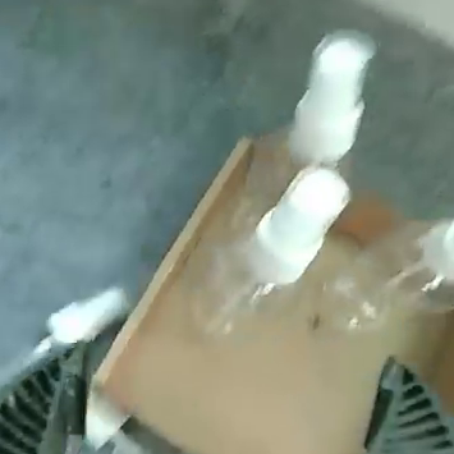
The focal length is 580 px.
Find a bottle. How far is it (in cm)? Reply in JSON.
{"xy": [427, 269], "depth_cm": 21.9}
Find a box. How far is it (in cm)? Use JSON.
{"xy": [270, 404], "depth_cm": 29.7}
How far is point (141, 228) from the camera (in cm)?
32.2
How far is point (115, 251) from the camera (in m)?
0.32
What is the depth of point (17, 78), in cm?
34.6
